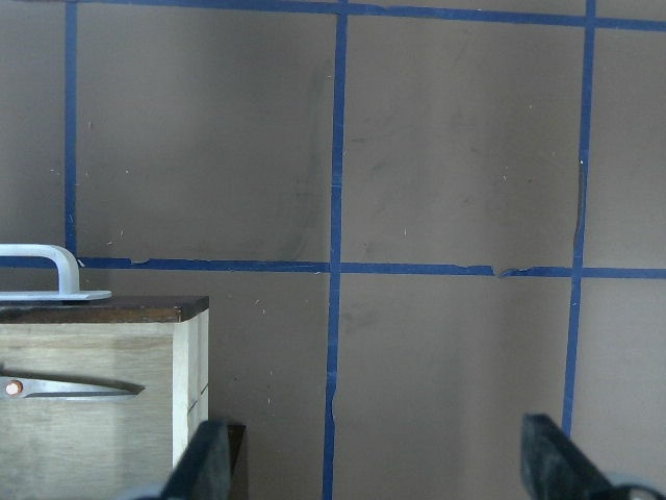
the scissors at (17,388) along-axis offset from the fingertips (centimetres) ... 15.6
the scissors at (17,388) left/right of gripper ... left
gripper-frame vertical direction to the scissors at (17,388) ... down
